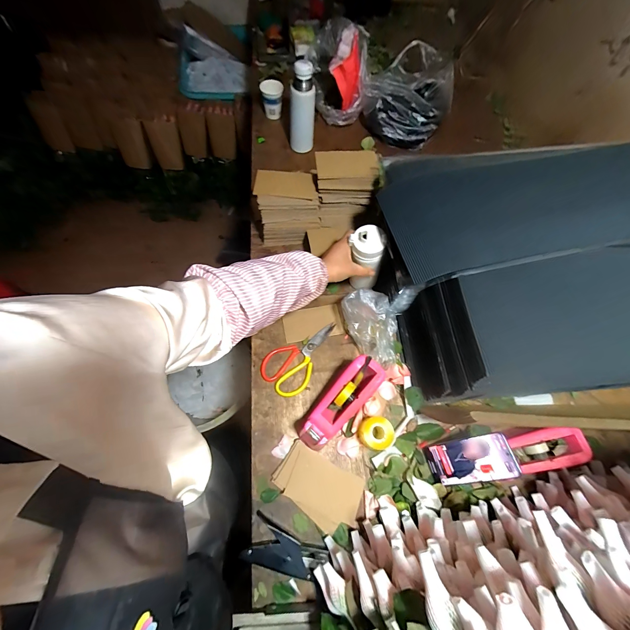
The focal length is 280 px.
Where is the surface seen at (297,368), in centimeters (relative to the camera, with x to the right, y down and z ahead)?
(-4.0, 12.0, 63.5)

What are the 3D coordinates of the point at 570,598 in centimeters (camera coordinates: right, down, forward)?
(22.8, 25.2, 25.2)

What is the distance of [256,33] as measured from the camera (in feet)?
3.890

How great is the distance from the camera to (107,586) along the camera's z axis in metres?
0.202

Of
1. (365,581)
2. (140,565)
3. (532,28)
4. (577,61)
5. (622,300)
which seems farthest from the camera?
(532,28)

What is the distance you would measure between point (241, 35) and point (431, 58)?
1324 millimetres

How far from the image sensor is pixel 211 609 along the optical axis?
0.396 meters

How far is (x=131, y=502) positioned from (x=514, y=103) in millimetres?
1459

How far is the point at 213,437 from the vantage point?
96.1cm

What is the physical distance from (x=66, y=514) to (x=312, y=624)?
0.489 metres

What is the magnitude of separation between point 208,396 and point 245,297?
1.062 m

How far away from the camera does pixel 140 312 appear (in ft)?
0.914

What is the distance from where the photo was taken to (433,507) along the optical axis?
20.69 inches

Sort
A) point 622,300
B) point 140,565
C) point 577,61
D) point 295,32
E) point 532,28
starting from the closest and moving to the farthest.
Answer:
point 140,565
point 622,300
point 577,61
point 532,28
point 295,32

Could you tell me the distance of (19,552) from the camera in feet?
0.536

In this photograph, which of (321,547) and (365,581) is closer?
(365,581)

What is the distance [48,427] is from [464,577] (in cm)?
49.1

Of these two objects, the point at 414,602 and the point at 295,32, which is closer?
the point at 414,602

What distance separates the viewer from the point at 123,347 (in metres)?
0.249

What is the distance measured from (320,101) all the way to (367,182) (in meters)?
0.507

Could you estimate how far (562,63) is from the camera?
32.58 inches

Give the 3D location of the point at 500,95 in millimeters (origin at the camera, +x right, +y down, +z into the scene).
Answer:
(678, -803, 1033)

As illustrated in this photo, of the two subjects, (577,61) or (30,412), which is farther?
(577,61)
